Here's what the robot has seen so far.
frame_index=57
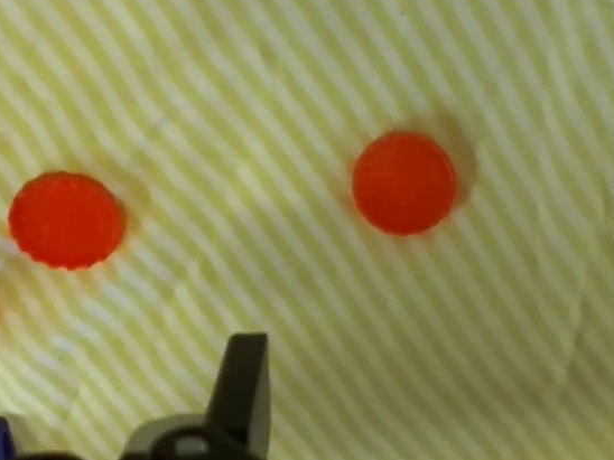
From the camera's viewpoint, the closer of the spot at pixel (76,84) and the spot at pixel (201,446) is the spot at pixel (201,446).
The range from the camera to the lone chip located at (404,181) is 247 mm.
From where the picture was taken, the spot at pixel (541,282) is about 259 mm away.
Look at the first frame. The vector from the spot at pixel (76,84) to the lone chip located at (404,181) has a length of 99 mm.
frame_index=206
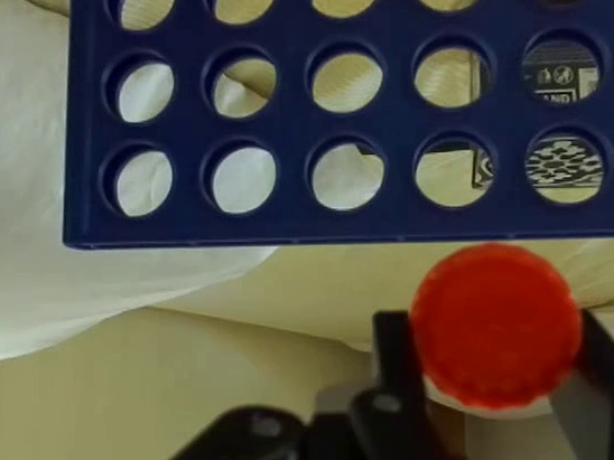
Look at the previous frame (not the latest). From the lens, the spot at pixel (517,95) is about 242 mm away.
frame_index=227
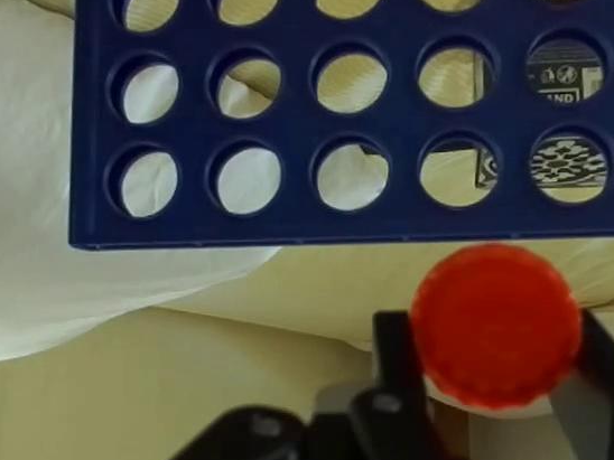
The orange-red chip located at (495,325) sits 152 mm from the camera.
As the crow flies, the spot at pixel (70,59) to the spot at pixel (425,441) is 525 mm.
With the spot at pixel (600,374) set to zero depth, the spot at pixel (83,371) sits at 1392 mm.
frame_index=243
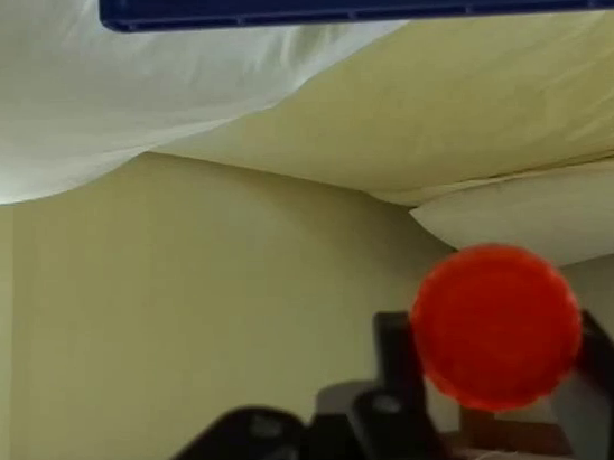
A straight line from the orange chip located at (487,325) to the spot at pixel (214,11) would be 143 mm long.
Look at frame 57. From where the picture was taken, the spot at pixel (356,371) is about 269 mm away.
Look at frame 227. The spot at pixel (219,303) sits 1567 mm from the camera.
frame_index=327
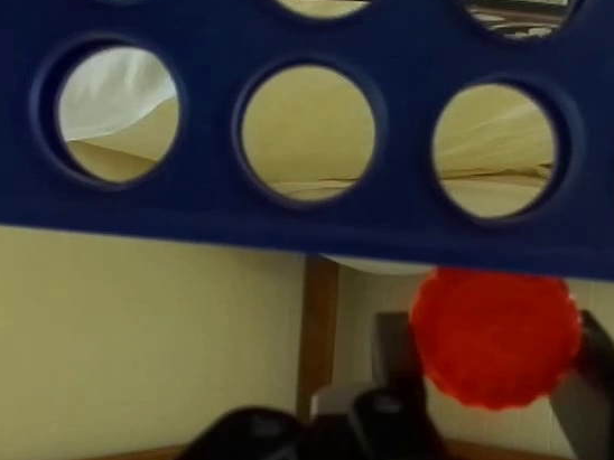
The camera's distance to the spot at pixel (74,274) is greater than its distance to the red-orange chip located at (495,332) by 1439 mm.
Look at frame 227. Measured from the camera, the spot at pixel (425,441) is 113 mm away.
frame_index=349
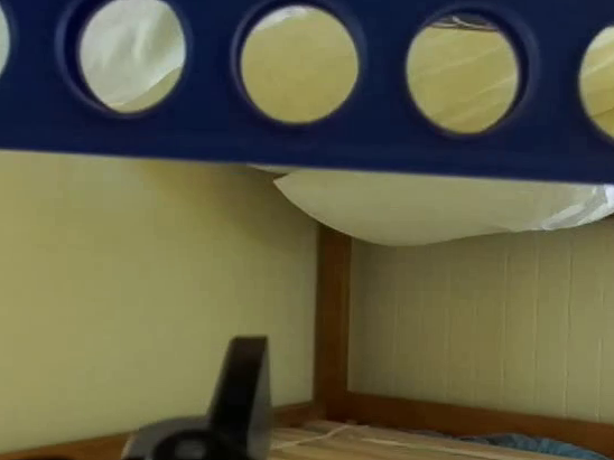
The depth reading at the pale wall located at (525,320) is 1823 mm.
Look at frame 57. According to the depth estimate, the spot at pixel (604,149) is 244 mm from the camera.
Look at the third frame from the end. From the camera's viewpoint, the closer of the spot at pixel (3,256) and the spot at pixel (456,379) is the spot at pixel (456,379).
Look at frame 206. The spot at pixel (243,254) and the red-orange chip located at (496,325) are 519 mm apart.
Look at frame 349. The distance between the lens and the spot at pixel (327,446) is 1849 mm.
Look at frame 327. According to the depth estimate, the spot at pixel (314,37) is 144 mm from the camera.
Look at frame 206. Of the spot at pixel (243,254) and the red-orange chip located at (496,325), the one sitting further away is the spot at pixel (243,254).
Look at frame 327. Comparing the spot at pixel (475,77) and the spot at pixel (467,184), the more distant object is the spot at pixel (467,184).
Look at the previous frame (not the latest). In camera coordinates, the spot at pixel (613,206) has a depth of 144 mm.
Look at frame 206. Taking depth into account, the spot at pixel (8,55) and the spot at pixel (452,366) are 485 mm apart.
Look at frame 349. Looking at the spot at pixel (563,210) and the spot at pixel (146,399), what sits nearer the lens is the spot at pixel (563,210).
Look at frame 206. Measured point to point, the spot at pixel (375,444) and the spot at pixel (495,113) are 166 mm apart.
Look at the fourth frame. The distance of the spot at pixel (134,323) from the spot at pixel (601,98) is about 916 mm.
